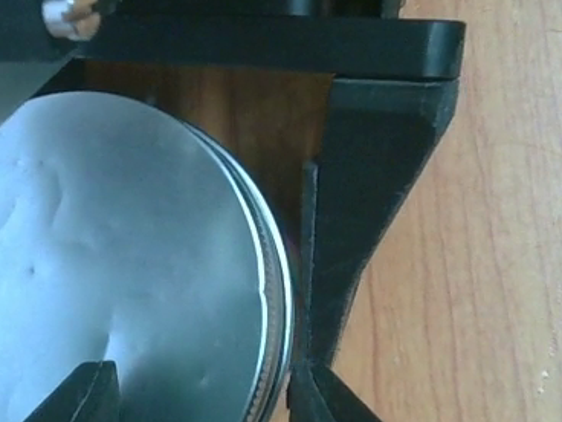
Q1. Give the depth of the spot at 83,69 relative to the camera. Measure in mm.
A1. 177

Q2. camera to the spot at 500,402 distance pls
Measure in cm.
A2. 15.2

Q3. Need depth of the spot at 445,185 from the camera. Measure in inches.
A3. 6.4

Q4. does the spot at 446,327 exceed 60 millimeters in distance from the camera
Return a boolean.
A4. true

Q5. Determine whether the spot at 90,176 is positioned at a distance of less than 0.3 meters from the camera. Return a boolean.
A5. true

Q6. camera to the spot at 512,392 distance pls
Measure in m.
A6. 0.152

